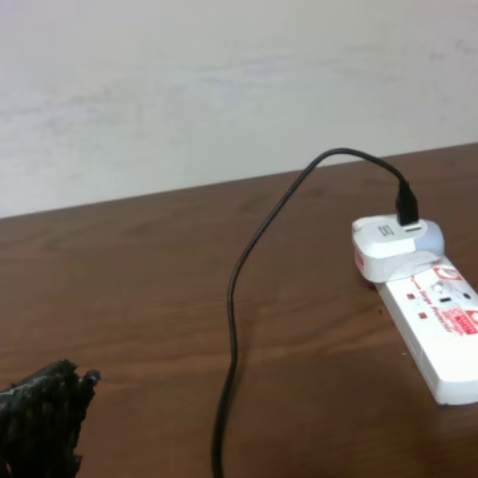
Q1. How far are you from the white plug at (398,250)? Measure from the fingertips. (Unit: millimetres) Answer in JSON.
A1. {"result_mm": 259}

